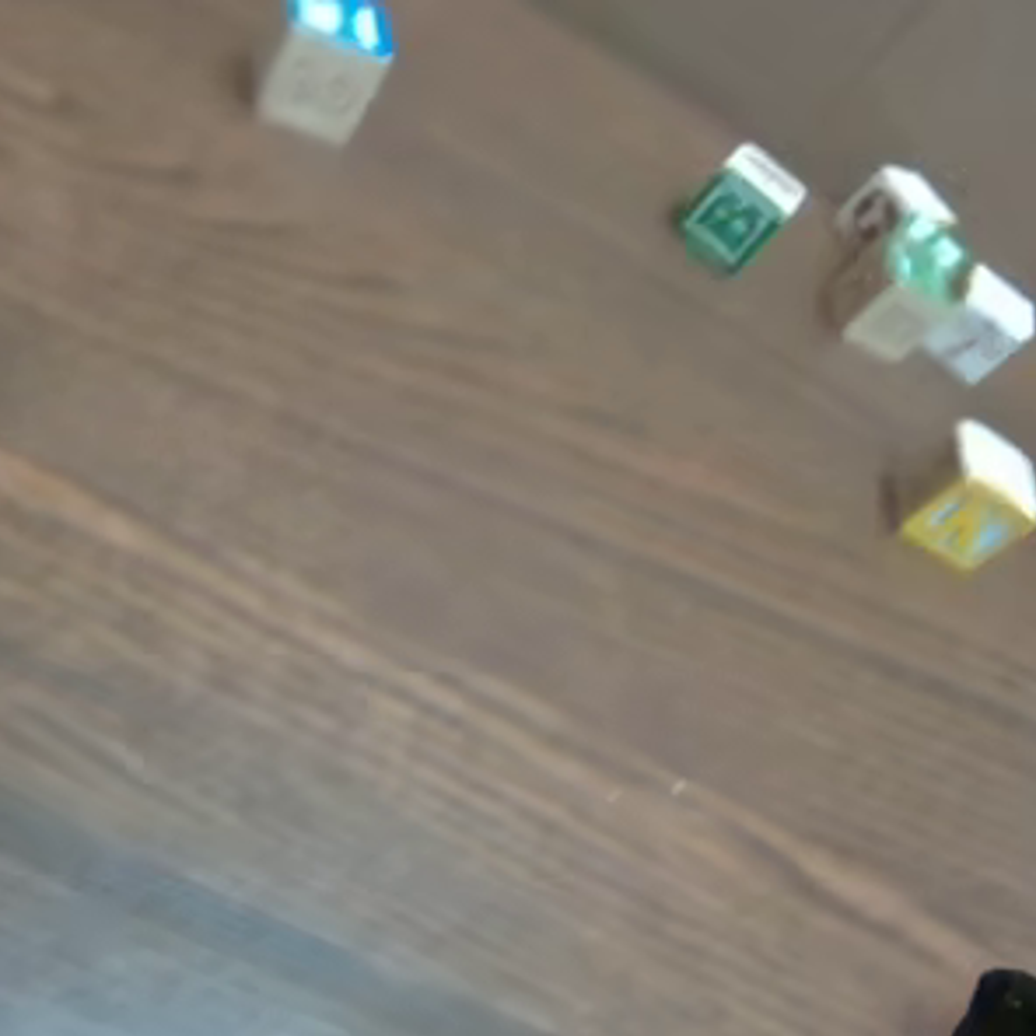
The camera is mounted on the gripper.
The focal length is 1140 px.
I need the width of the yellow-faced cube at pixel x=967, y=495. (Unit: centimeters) 4.2 cm or so.
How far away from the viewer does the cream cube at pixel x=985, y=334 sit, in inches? About 17.7 in from the camera.
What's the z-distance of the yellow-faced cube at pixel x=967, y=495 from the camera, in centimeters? I'd say 35.4 cm.
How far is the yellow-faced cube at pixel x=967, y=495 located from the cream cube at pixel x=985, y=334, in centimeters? Looks like 13.4 cm.
